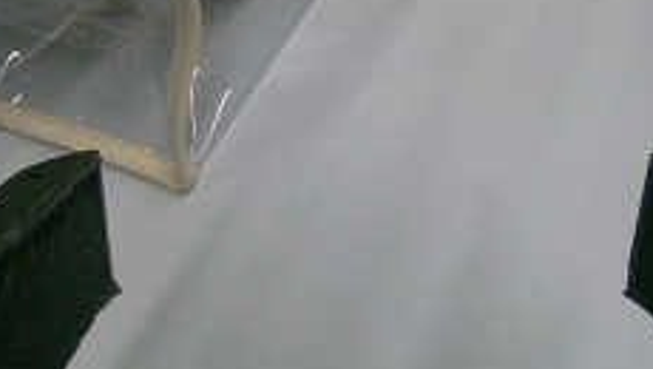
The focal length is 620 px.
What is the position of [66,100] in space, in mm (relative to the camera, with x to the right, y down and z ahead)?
(-118, -38, 276)

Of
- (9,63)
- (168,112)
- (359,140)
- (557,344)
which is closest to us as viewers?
(557,344)

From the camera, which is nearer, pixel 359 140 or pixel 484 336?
pixel 484 336

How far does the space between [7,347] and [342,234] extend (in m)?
0.17

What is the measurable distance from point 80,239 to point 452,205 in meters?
0.17

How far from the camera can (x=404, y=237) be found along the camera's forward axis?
0.755 ft

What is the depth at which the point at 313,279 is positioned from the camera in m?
0.22

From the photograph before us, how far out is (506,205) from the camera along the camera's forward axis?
235 mm

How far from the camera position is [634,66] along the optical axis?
0.882ft

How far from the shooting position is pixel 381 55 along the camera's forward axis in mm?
281

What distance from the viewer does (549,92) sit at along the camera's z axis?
0.26m

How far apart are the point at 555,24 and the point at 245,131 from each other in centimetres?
15.3

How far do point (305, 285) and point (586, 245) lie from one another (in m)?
0.10

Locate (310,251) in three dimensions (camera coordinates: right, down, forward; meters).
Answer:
(-0.006, 0.024, 0.229)

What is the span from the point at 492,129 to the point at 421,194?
44 mm

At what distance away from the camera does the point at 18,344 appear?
0.235 feet

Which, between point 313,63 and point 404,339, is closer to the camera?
point 404,339

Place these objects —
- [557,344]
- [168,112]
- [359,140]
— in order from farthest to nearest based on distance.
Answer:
[359,140] > [168,112] > [557,344]

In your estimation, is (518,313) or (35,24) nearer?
(518,313)

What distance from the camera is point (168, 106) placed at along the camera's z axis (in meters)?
0.23

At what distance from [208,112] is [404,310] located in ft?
0.40

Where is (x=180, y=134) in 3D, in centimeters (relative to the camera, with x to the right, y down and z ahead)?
(-5.7, -1.9, 23.8)

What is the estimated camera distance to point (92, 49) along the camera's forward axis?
0.29 meters
